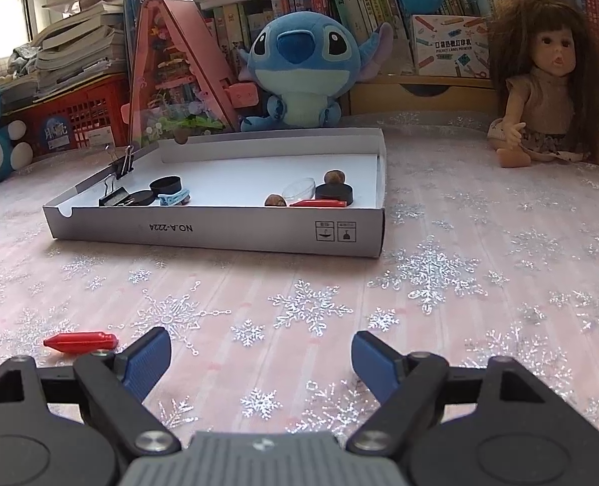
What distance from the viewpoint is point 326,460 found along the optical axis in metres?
0.052

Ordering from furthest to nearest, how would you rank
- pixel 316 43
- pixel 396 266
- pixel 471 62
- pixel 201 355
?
pixel 471 62, pixel 316 43, pixel 396 266, pixel 201 355

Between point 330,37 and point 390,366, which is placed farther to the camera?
point 330,37

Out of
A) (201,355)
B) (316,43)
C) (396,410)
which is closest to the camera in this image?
(396,410)

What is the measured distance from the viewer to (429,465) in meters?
0.049

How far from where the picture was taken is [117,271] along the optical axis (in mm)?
249

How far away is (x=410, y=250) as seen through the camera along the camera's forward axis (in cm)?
24.9

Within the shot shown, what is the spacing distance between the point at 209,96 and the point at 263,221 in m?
0.299

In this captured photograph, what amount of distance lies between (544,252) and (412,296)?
4.65 inches

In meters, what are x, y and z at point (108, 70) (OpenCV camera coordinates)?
(-0.316, -0.295, 0.521)

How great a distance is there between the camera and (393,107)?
1.701 feet

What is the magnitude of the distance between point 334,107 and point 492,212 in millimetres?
256

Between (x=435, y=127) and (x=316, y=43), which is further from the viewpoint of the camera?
(x=435, y=127)

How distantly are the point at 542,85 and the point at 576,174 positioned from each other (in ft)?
0.405

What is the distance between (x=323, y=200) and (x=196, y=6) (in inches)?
16.34

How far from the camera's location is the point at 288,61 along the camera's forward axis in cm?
41.8

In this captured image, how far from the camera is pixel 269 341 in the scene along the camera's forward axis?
187 mm

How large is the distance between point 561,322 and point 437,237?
11.3 centimetres

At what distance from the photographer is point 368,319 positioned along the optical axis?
195 millimetres

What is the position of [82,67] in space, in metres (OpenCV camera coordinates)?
(-0.376, -0.314, 0.527)

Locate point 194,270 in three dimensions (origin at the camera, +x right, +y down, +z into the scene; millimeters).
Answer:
(-70, 19, 244)

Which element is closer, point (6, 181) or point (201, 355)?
point (201, 355)

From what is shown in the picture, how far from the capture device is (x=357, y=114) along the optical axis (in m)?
0.533
